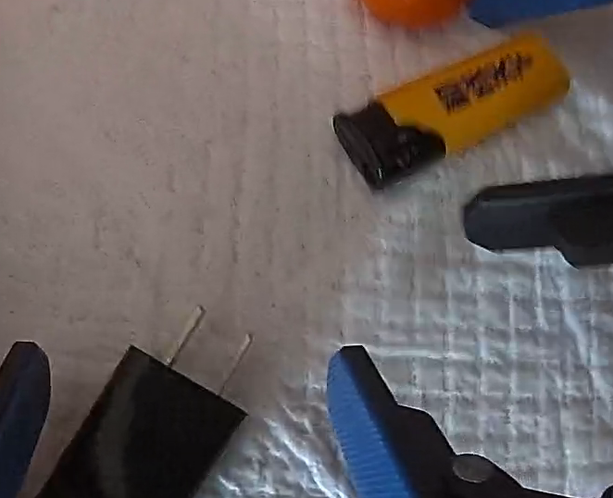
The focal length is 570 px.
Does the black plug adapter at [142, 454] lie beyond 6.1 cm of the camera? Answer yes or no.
yes

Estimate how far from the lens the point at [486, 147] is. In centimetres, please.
I'd estimate 16.2 cm.

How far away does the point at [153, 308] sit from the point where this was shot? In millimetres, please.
Maybe 137 mm.

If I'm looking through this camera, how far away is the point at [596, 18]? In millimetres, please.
Somewhere near 188 mm.

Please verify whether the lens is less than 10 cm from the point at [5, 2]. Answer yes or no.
no

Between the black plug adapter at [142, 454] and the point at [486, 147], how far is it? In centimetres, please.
That's roughly 12.4 cm.

